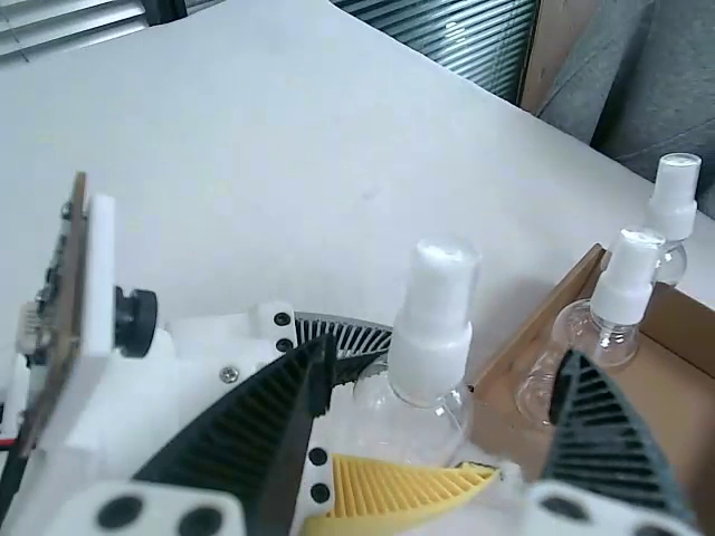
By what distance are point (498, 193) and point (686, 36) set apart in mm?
218

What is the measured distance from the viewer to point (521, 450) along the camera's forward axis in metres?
0.308

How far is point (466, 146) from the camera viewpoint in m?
0.515

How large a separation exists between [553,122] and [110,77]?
492mm

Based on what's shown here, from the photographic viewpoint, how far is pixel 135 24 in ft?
2.104

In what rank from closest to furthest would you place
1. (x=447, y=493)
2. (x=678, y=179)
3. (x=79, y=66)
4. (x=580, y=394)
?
(x=580, y=394), (x=447, y=493), (x=678, y=179), (x=79, y=66)

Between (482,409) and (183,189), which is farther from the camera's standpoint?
(183,189)

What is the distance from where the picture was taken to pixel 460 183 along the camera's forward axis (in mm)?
477

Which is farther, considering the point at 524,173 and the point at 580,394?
the point at 524,173

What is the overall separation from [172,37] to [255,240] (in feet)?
1.128

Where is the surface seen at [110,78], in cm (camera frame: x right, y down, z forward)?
(-27.7, -20.4, 54.5)

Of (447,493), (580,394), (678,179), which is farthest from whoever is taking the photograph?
(678,179)

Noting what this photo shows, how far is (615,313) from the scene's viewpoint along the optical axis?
0.243m

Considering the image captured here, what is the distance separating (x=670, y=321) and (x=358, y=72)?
1.352 ft

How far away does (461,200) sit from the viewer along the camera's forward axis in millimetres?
462

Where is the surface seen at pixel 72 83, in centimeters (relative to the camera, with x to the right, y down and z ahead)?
(-31.6, -19.8, 54.0)

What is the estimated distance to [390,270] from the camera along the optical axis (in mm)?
399

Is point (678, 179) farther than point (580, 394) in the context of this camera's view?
Yes

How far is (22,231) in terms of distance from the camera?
406mm

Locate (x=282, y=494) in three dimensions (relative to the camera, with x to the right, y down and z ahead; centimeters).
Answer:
(-1.6, 4.3, 9.6)

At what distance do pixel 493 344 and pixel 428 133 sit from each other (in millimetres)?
252

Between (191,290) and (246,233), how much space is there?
6.8cm

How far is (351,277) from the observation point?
0.390 meters
